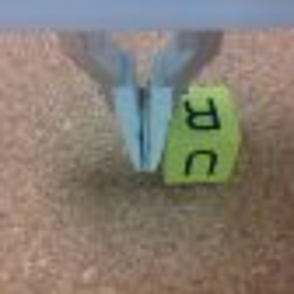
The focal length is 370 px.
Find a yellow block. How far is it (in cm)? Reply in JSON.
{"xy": [194, 141], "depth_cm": 16.3}
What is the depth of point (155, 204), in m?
0.195
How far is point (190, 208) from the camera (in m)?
0.190
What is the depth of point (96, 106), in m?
0.241
